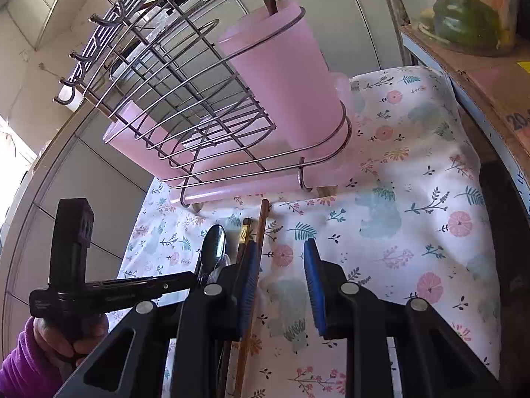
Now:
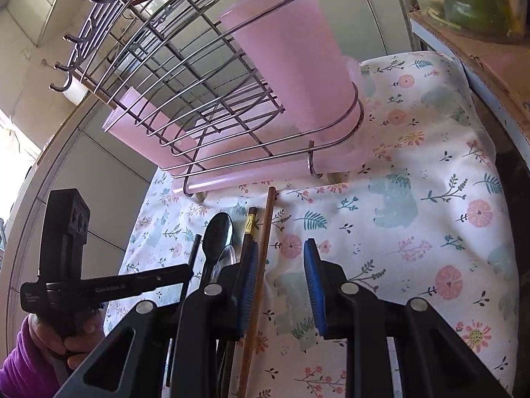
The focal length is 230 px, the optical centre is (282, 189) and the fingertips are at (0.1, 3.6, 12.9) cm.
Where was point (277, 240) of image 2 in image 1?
[270, 250]
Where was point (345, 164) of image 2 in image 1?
[333, 179]
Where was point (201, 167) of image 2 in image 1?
[197, 179]
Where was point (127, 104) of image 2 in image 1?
[128, 119]
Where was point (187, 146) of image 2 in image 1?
[185, 160]
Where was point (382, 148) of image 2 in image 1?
[369, 163]
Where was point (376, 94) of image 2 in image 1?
[365, 109]
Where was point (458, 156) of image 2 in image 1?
[441, 170]
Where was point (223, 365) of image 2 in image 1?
[220, 366]
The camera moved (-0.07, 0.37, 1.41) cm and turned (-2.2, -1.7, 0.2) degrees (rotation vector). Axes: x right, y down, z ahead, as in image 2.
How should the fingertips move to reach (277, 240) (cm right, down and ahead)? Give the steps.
Same point in image 1: (270, 250)
Lens distortion: small
Without the rotation = (270, 250) rotated by (2.2, 1.7, -0.2) degrees = (277, 241)
Parallax in y = 241 - 240 = 1 px, too small to triangulate
Depth by eye ~ 20.7 cm
Right of the camera = (x - centre x) * depth / focal length = (277 - 282) * 20.7 / 230 = -0.5 cm
Down from the camera = (y - centre y) * depth / focal length = (240 - 189) * 20.7 / 230 = 4.6 cm
Offset = (right, down, depth) - fingertips = (-0.5, 4.6, 20.7) - (0.1, 3.6, 12.9) = (-0.6, 1.0, 7.8) cm
Between the fingers? no
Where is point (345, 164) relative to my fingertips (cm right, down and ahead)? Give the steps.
Same point in image 1: (333, 179)
Lens distortion: small
Without the rotation = (333, 179) rotated by (2.2, 1.7, -0.2) degrees = (340, 170)
Parallax in y = 170 - 164 = 6 px, too small to triangulate
Depth by eye ~ 18.2 cm
Right of the camera ~ 5.2 cm
Down from the camera ~ -2.0 cm
Offset = (right, down, depth) - fingertips = (5.2, -2.0, 18.2) - (0.1, 3.6, 12.9) = (5.1, -5.6, 5.3) cm
Between the fingers? no
